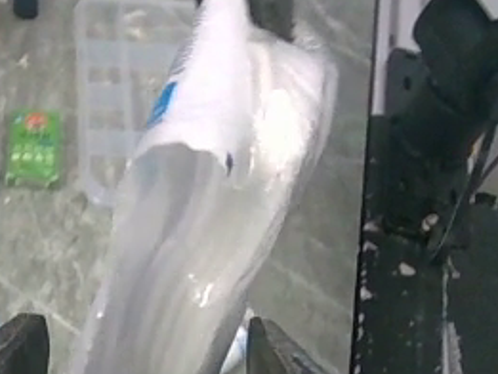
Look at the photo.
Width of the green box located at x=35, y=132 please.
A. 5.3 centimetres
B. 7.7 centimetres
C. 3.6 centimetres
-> C.
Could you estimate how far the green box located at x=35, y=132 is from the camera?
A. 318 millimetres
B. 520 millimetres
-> B.
